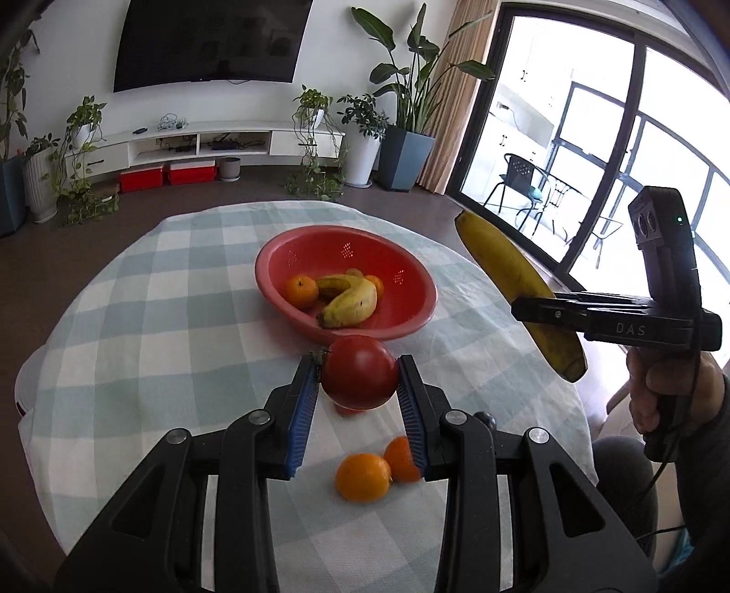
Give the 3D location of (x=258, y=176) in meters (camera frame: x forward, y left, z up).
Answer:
(1.921, 0.737, 0.873)

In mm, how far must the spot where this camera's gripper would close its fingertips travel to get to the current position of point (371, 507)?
133

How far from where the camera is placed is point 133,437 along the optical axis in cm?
15.0

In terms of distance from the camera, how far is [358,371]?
0.341 ft

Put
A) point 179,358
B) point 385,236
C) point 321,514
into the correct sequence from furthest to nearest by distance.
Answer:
1. point 385,236
2. point 179,358
3. point 321,514

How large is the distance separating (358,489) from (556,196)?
3604mm

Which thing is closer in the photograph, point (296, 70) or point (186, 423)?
point (186, 423)

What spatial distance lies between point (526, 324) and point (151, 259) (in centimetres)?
44.1

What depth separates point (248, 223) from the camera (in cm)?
44.2

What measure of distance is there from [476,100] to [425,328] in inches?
107.74

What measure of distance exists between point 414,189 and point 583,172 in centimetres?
220.6

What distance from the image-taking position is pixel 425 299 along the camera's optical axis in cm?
29.3

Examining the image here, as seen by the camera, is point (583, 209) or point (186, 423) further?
point (583, 209)

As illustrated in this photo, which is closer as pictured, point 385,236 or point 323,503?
point 323,503

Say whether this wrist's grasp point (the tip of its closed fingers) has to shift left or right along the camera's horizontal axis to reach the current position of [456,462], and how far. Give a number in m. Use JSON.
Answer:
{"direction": "right", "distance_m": 0.027}

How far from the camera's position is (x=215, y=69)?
1295 millimetres

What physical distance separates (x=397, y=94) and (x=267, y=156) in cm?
115.2

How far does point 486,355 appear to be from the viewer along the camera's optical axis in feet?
1.044

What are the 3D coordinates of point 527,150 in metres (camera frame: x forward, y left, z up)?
(2.618, -2.059, 1.705)

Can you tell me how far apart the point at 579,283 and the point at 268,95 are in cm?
272.5

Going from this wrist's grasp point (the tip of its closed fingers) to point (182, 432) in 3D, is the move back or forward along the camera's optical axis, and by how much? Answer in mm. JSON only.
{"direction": "back", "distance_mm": 67}

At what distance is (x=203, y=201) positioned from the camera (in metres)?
1.479

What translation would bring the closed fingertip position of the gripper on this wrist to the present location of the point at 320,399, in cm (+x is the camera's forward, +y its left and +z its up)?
(10.5, 3.1, -6.0)

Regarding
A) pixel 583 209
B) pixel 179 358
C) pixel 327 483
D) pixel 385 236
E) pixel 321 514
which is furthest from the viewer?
pixel 583 209

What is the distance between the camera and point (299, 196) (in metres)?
1.758

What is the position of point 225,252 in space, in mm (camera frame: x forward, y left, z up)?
(366, 185, 56)

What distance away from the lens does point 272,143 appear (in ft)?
5.388
